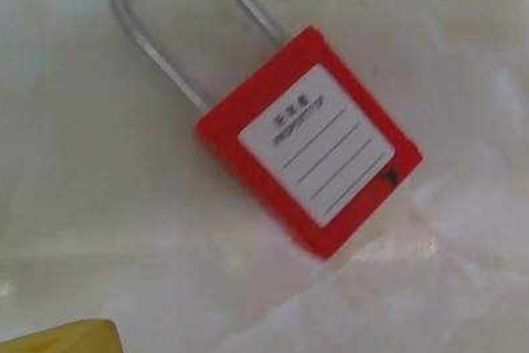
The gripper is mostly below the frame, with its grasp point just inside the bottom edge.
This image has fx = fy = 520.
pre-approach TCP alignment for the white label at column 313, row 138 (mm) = left: 9 / up: 21
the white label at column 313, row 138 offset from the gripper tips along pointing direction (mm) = 47
